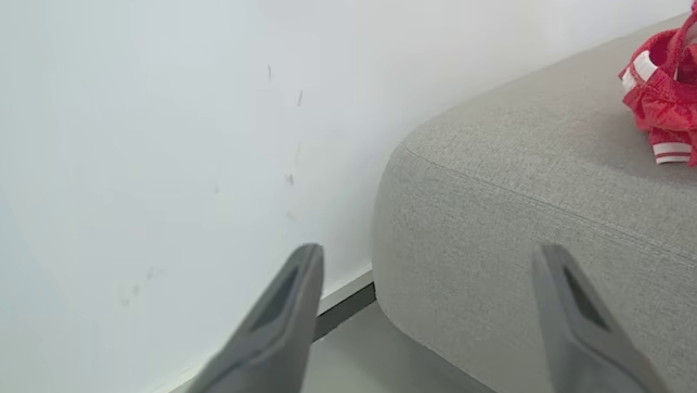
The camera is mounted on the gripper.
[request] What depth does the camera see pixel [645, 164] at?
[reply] About 0.422 m.
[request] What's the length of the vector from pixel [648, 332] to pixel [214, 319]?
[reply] About 0.485 m apart.
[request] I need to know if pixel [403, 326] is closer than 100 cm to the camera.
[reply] Yes
